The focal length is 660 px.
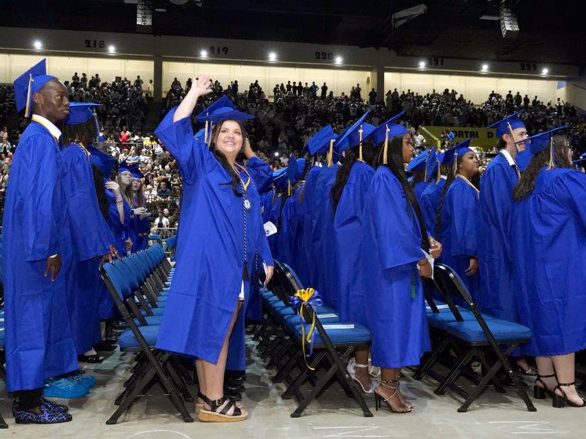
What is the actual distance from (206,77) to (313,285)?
2646 millimetres

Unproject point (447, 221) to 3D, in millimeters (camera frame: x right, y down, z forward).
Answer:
(1352, 21, 5731)

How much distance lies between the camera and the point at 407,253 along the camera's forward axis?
3.84m

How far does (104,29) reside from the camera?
2810 centimetres

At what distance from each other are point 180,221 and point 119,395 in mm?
1266

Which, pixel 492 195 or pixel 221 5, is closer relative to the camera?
pixel 492 195

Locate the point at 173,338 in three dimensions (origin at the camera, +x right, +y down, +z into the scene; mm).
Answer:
(-642, 640, 3539)

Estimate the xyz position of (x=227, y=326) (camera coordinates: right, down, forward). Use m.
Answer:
(-0.36, 0.59, 3.64)

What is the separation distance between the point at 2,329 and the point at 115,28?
2623cm

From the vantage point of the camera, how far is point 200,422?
370 centimetres

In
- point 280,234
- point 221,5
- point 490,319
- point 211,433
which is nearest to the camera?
point 211,433

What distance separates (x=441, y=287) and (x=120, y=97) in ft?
76.2

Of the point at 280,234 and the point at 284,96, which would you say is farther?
the point at 284,96

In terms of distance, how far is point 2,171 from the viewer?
17.0 meters

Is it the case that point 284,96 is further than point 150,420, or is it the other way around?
point 284,96

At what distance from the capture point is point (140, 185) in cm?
778

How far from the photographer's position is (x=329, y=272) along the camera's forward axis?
5.12m

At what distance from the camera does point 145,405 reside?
4.08 meters

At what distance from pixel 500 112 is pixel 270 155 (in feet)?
39.1

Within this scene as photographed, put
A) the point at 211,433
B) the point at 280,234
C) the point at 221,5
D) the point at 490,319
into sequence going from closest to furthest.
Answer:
the point at 211,433 → the point at 490,319 → the point at 280,234 → the point at 221,5

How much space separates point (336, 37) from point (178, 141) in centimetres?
2631

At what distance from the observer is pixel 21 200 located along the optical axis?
146 inches

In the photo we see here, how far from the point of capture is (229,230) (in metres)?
3.70
